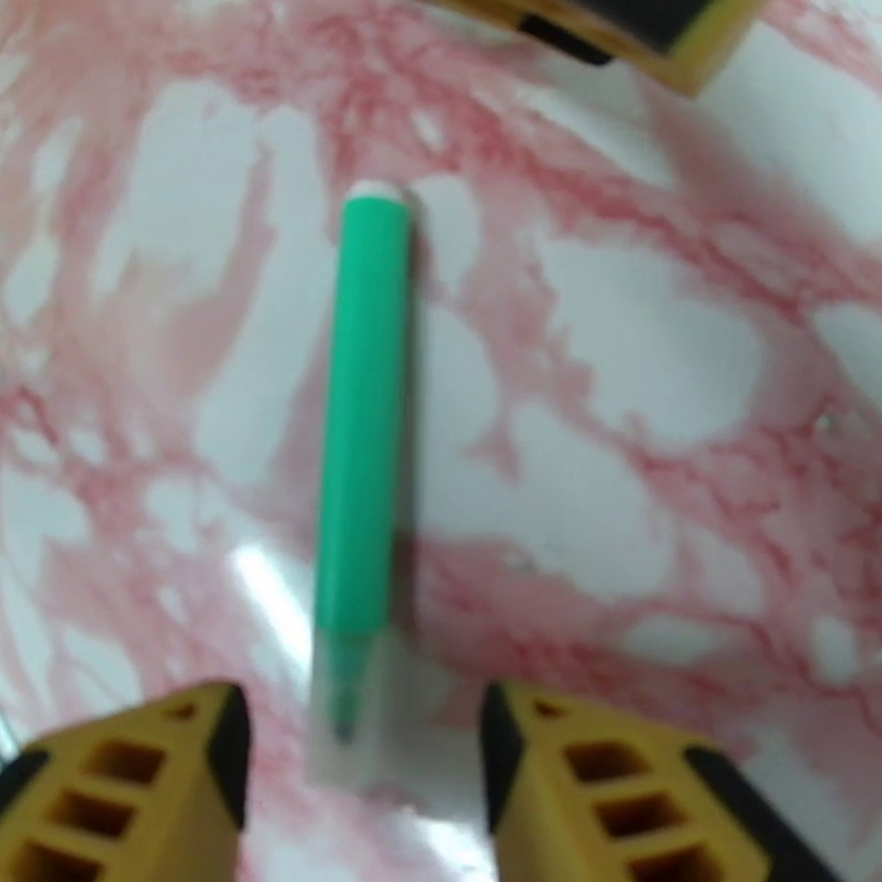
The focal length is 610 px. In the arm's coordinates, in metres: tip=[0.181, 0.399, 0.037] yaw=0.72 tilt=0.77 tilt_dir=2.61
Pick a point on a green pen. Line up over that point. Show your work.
Green pen: pixel (372, 301)
Spot straight below the gripper: (423, 684)
Offset right in the picture ≈ -0.007 m
Offset up in the picture ≈ 0.081 m
Picture right, in the arm's axes = (cos(yaw), sin(yaw)) = (cos(0.72), sin(0.72)) = (0.752, 0.659)
Picture up, in the arm's axes = (-sin(yaw), cos(yaw)) = (-0.659, 0.752)
Move = offset right × picture right + offset up × picture up = -0.007 × (0.752, 0.659) + 0.081 × (-0.659, 0.752) = (-0.059, 0.056) m
Target = tip + move = (0.181, 0.399) + (-0.059, 0.056) = (0.122, 0.455) m
Length of the move = √((-0.059)² + 0.056²) = 0.081 m
Lined up before the move (within 0.02 m)? 0.081 ≥ 0.02, so no
